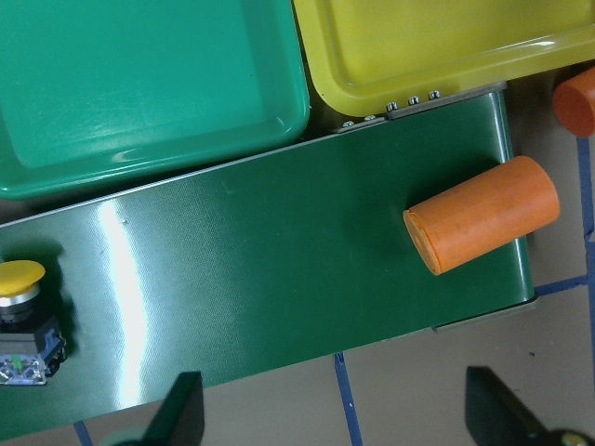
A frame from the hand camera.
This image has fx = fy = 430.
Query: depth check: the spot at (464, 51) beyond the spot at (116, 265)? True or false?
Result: true
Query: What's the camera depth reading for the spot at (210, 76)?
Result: 329 mm
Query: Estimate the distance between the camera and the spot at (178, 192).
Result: 281 mm
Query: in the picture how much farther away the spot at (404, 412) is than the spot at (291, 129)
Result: 94 mm
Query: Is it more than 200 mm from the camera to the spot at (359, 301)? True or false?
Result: true
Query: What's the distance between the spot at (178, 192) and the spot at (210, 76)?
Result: 105 mm
